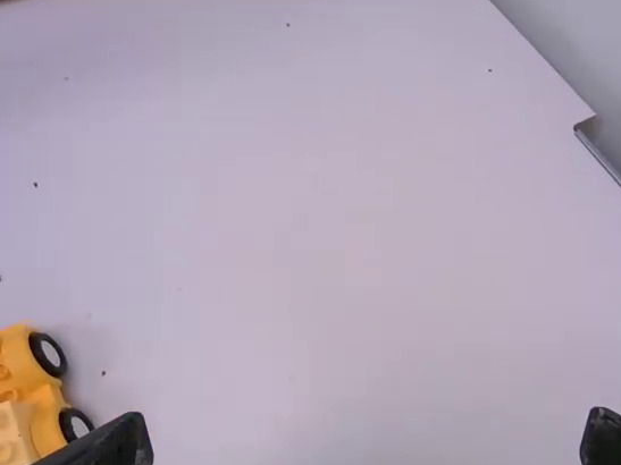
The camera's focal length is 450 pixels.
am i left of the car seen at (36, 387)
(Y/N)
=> N
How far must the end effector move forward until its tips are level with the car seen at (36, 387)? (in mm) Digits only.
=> 109
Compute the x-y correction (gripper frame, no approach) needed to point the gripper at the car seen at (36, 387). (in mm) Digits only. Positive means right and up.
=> [-172, -81]
